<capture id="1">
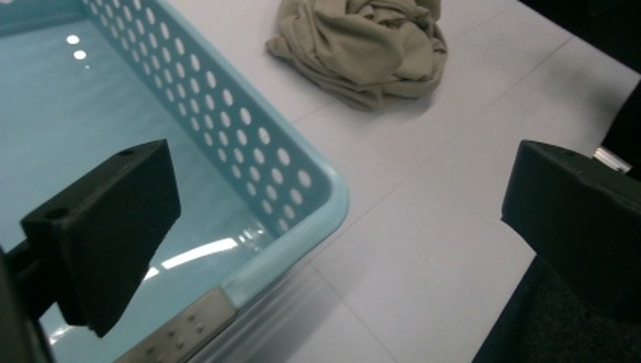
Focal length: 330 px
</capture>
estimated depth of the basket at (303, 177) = 0.152 metres
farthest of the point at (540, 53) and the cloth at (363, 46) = The point at (540, 53)
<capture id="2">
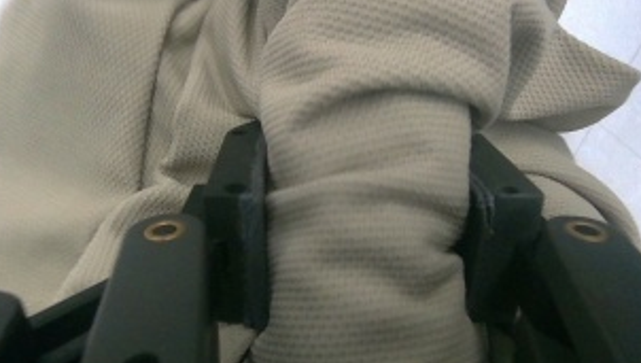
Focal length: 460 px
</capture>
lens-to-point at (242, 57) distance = 0.104 metres
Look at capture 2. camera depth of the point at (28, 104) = 0.114 metres
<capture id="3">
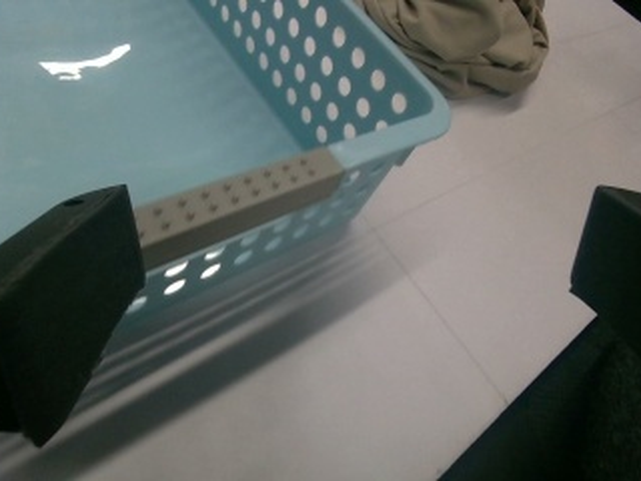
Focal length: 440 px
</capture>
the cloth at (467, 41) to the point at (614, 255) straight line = 0.255 metres
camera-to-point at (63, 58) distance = 0.232 metres
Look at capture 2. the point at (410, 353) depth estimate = 0.078 metres
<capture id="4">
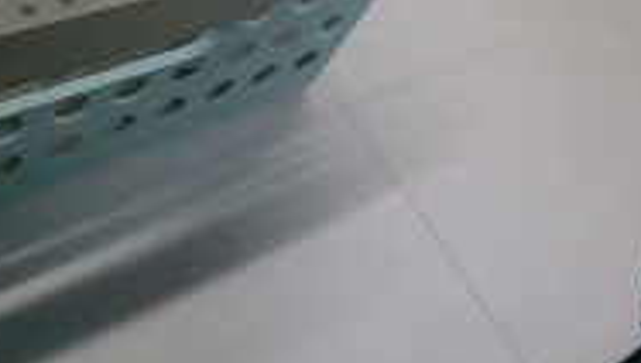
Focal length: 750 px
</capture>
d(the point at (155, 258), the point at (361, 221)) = 0.062 metres
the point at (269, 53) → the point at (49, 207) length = 0.067 metres
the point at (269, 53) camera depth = 0.190 metres
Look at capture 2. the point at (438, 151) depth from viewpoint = 0.080 metres
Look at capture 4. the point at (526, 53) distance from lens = 0.282 metres
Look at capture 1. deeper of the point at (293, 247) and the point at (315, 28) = The point at (315, 28)
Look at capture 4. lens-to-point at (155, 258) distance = 0.185 metres
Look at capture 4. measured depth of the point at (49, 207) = 0.181 metres
